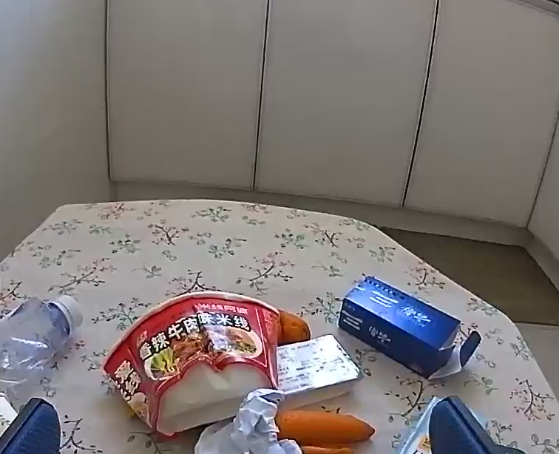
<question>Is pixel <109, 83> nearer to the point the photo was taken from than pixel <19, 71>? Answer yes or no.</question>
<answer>No</answer>
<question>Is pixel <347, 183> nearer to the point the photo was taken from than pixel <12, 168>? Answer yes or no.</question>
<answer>No</answer>
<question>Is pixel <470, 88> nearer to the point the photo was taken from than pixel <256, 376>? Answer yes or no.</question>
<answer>No</answer>
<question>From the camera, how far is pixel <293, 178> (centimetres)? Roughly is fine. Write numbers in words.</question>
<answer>One hundred nineteen centimetres</answer>
